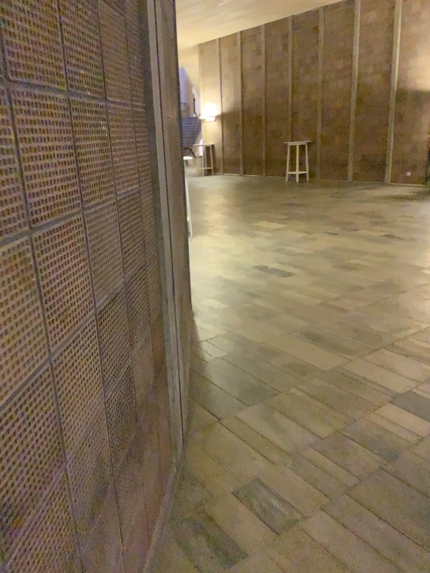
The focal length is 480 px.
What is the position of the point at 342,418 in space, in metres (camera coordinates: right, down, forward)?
(0.69, 0.74, 2.54)

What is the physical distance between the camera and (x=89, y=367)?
1152 mm

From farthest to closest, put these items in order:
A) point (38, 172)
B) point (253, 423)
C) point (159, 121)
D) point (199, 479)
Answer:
point (253, 423) → point (199, 479) → point (159, 121) → point (38, 172)

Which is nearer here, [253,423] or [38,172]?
[38,172]

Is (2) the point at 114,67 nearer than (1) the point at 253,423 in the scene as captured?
Yes

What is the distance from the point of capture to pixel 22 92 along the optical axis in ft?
2.80

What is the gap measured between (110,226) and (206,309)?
9.41ft

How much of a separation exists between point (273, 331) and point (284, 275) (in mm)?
1399

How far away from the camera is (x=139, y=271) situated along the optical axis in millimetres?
1579

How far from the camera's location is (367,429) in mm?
2434

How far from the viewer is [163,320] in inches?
76.3

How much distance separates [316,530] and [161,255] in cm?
123

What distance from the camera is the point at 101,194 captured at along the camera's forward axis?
1.24 m

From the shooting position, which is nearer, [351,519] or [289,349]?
[351,519]

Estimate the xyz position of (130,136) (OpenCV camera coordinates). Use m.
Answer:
(-0.26, -0.44, 1.46)

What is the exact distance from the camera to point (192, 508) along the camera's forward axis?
1.97 m

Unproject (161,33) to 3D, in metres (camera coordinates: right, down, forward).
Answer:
(-0.20, -0.92, 1.78)

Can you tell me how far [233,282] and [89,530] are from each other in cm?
371

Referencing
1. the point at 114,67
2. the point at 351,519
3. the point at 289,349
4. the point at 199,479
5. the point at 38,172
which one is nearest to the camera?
the point at 38,172

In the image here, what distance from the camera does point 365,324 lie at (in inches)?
148

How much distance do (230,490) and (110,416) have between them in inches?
39.6

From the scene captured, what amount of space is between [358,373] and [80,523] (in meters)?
2.29

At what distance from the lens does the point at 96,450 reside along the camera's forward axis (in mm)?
1188
